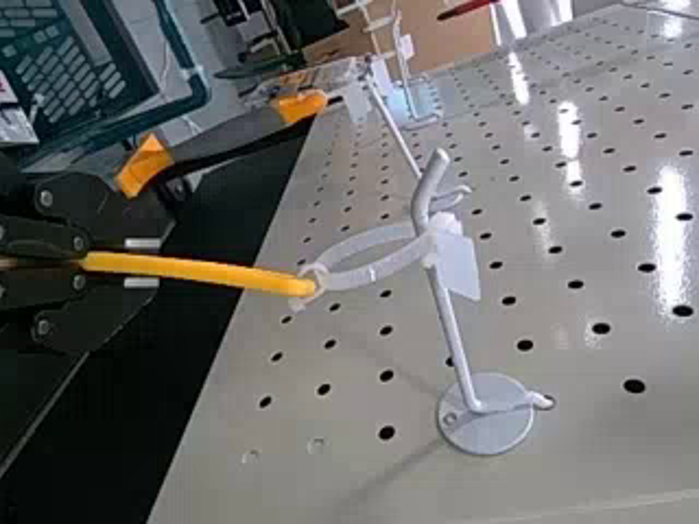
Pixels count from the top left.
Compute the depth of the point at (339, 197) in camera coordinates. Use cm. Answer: Approx. 38.9 centimeters
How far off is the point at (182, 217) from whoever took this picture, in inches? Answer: Approx. 29.8 inches
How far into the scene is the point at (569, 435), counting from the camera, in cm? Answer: Approx. 15.6 centimeters
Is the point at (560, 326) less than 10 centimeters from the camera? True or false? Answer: False
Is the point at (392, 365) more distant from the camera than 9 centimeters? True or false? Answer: True
